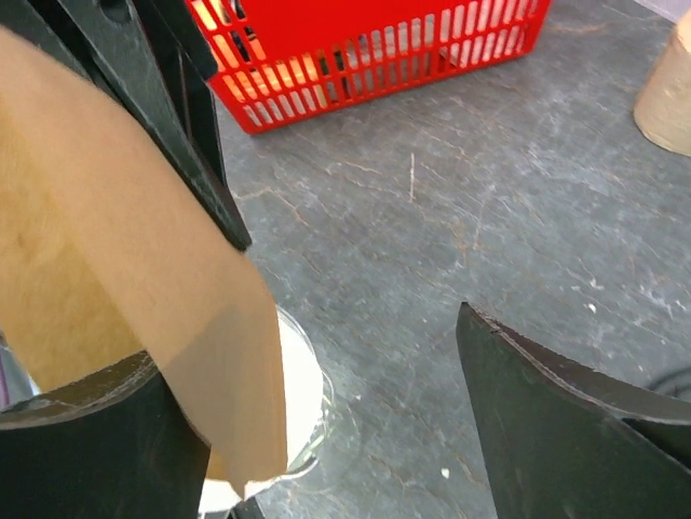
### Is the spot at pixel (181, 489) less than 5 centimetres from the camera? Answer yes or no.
No

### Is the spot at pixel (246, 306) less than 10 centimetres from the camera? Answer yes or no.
No

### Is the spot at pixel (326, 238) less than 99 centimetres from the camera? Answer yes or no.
Yes

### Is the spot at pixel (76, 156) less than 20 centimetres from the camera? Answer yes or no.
Yes

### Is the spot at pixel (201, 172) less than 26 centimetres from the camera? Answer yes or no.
Yes

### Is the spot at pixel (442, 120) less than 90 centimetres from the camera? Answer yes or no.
Yes

